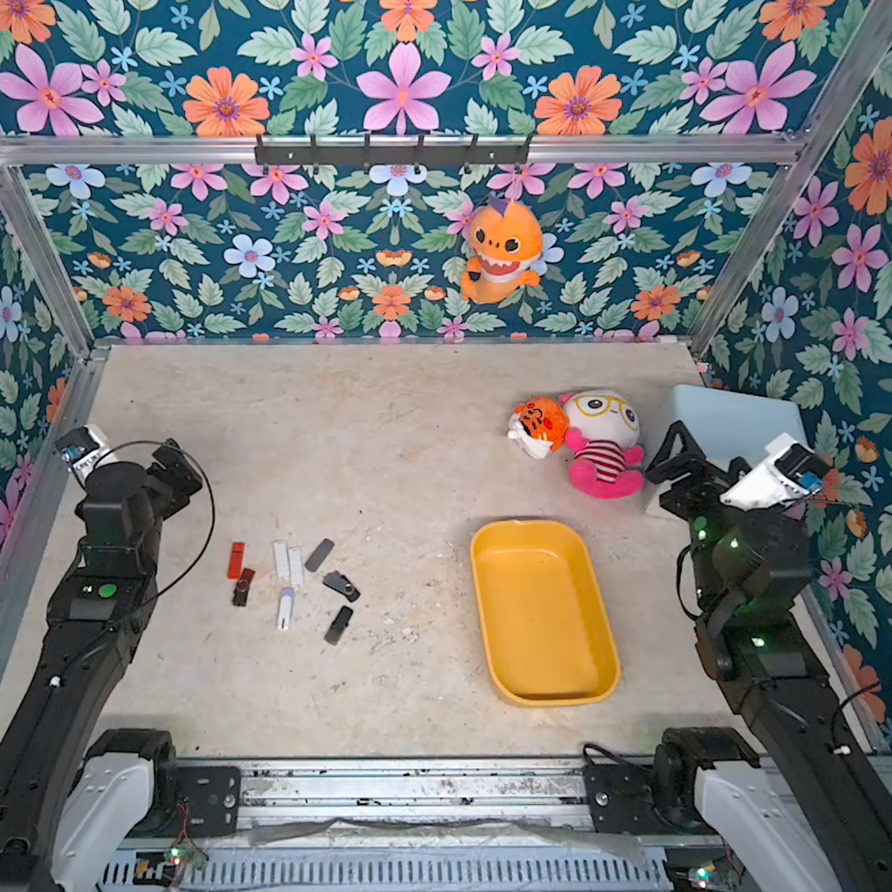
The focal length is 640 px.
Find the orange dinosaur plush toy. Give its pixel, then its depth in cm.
(506, 244), 98.3 cm
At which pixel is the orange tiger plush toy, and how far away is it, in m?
(537, 426), 1.027 m
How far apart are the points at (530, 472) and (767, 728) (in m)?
0.540
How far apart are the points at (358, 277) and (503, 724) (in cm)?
74.1
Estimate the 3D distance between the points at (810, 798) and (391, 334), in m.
0.923
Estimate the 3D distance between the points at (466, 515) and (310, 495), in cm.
24.6
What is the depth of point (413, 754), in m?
0.791
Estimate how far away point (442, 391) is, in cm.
116.8
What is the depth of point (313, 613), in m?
0.902
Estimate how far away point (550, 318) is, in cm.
123.5
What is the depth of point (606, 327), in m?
1.249
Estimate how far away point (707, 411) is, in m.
0.925
